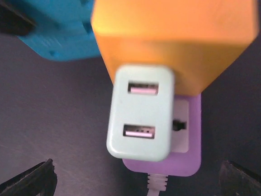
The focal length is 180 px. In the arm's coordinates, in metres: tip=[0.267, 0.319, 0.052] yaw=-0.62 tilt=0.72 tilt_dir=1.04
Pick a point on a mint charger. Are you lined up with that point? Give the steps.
Mint charger: pixel (140, 117)
Where the gripper would land, going straight down: (138, 169)
Offset right in the image ≈ 0.003 m
Offset up in the image ≈ 0.021 m
Image right, in the arm's axes = (cos(yaw), sin(yaw)) = (cos(-0.62), sin(-0.62)) = (0.814, -0.581)
Image up, in the arm's axes = (-sin(yaw), cos(yaw)) = (0.581, 0.814)
Move = offset right × image right + offset up × image up = 0.003 × (0.814, -0.581) + 0.021 × (0.581, 0.814) = (0.015, 0.015) m
New position = tip + move = (0.267, 0.319) + (0.015, 0.015) = (0.282, 0.334) m
Length of the move = √(0.015² + 0.015²) = 0.021 m
Lined up (within 0.02 m)? 0.021 ≥ 0.02, so no
